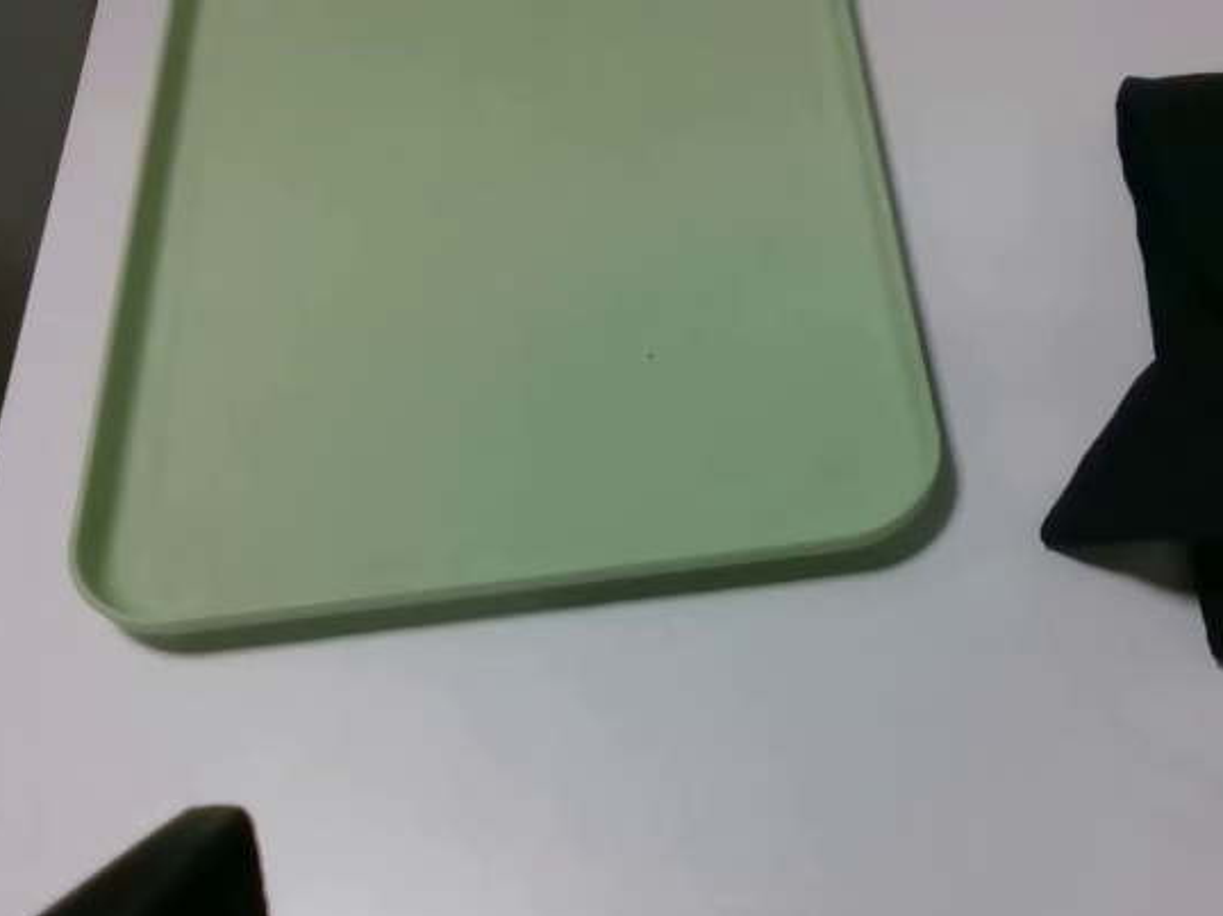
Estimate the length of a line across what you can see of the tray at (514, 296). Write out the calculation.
Actual span ≈ 26.6 cm
Edge pixels: (117, 318), (914, 318)
Span in pixels = 914 - 117 = 797 px
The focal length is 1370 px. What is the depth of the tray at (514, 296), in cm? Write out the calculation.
Distance from the camera = focal length * actual span / span in pixels = 1370 * 26.6 / 797 = 45.7 cm
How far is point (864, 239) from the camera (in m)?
0.464
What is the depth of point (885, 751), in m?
0.377
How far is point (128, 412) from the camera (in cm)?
45.1
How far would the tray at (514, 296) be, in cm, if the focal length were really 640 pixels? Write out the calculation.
Distance from the camera = focal length * actual span / span in pixels = 640 * 26.6 / 797 = 21.4 cm
